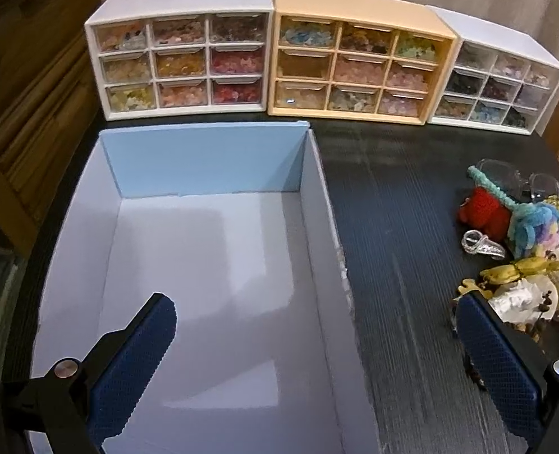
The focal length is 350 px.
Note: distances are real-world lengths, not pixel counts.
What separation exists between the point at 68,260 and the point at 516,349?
21.4cm

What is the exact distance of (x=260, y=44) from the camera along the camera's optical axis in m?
0.291

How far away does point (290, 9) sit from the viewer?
0.864ft

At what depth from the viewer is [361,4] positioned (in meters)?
0.291

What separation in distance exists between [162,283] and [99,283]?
46 millimetres

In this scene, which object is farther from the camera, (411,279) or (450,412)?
(411,279)

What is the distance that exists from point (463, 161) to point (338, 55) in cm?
17.3

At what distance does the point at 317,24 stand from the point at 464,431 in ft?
1.132

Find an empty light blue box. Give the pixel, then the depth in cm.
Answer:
[214, 280], 23.2 cm

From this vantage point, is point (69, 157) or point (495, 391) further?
point (69, 157)

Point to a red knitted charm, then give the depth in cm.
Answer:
[484, 213], 25.3 cm

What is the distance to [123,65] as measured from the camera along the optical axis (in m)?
0.291

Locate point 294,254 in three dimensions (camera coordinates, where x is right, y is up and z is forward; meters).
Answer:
(0.011, -0.020, 0.248)

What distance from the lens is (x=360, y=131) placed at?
34.4cm

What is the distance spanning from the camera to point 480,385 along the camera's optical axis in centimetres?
19.0

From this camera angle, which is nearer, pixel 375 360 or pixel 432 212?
pixel 375 360

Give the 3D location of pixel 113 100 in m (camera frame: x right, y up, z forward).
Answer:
(-0.180, 0.130, 0.320)

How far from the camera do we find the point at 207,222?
259 mm

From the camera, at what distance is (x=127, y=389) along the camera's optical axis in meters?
0.080
